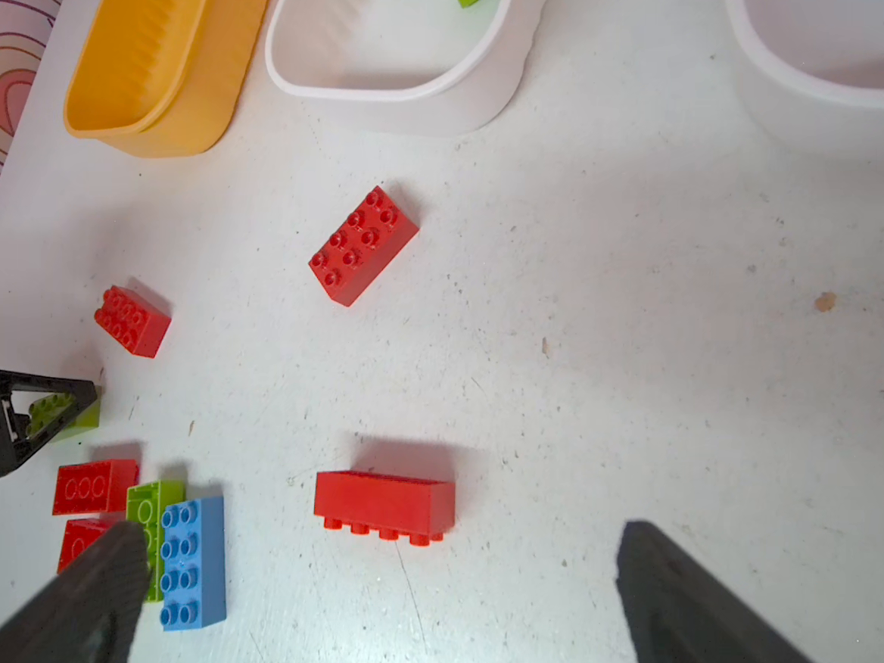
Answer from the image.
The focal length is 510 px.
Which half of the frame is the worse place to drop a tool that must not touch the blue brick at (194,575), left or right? left
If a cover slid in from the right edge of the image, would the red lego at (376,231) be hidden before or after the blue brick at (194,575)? before
